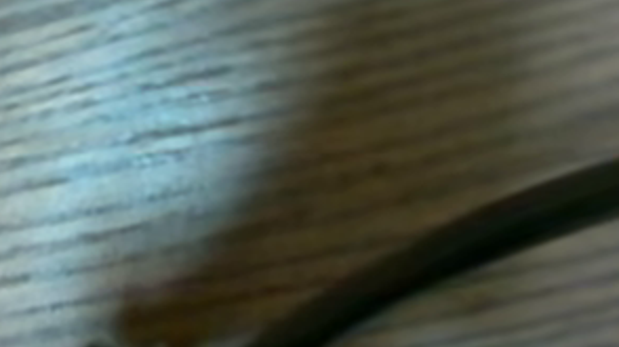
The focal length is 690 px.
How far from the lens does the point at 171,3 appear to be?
0.097 metres

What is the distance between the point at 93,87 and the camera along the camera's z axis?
98 mm

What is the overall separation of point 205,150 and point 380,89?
1.06 inches

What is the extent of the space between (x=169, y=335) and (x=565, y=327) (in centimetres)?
5.8

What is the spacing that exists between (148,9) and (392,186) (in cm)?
4.4

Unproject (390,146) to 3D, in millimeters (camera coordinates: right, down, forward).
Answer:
(11, -4, 102)

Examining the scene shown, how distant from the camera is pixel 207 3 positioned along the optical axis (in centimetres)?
9.7

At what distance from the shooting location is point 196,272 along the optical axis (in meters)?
0.104

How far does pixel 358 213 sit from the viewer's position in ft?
0.339

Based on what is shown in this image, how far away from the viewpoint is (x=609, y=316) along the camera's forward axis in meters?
0.107

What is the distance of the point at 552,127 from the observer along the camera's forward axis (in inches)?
4.03

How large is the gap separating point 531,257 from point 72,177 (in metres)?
0.069

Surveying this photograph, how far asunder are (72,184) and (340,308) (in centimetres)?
4.4

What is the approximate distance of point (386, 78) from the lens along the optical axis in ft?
0.329

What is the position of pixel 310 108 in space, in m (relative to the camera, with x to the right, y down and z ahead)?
(0.000, -0.010, 0.100)

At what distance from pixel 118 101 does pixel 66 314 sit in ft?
0.114

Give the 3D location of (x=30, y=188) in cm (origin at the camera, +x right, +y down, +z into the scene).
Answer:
(-4.3, 0.2, 10.1)

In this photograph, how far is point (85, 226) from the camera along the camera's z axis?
0.335 ft
